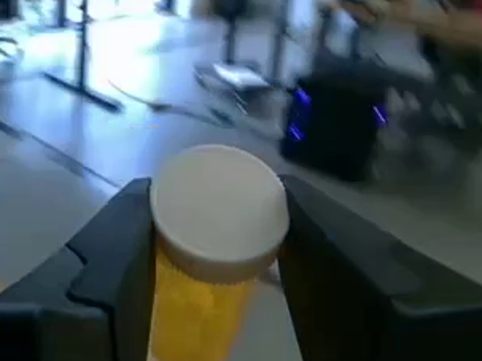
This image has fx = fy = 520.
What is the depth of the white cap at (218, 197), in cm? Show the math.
Physical span: about 2.6 cm
Opposite edges: (212, 146), (228, 282)
Span in pixels = sqrt((228 - 212)^2 + (282 - 146)^2) = 137 px
Depth = focal length * physical span / span in pixels = 520 * 2.6 / 137 = 9.9 cm
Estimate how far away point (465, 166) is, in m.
2.96
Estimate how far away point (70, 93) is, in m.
3.42
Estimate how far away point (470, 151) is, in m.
2.89
